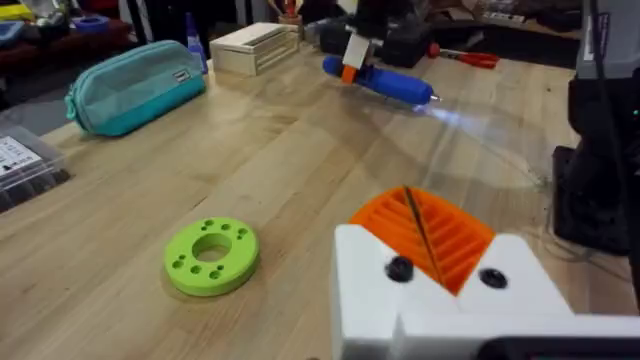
| deeper of the point at (318, 312) and the point at (390, 45) | The point at (390, 45) |
| true distance the point at (458, 104) to the point at (523, 176) | 21.8 cm |
| which nearer the point at (458, 104) or the point at (115, 319) | The point at (115, 319) |
